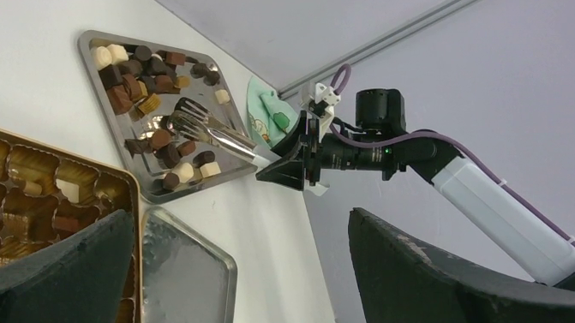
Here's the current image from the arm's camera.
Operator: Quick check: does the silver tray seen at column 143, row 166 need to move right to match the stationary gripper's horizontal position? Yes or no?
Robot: yes
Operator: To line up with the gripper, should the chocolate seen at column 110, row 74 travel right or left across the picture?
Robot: right
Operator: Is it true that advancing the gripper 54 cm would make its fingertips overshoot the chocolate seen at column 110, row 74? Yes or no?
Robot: yes
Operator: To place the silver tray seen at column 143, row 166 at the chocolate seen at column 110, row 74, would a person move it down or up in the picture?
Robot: up
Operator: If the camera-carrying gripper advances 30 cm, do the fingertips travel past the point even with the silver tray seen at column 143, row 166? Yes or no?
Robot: yes
